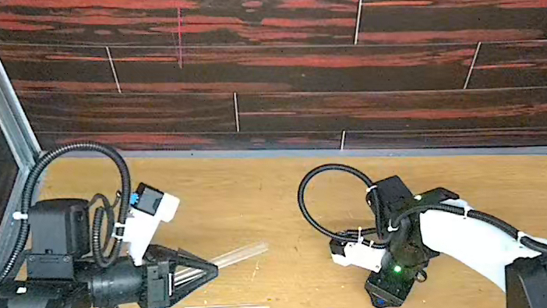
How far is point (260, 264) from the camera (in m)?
1.045
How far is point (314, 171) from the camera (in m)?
0.889
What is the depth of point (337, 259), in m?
0.940
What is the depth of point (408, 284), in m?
0.895
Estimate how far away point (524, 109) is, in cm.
116.4
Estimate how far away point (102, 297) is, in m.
0.645
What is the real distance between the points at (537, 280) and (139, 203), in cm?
43.2
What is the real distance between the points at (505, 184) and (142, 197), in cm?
81.7
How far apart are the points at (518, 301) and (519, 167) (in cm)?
70.5
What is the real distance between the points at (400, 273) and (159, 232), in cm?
38.6
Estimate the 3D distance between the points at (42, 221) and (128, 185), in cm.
9.8
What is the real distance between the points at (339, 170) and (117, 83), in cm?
49.5
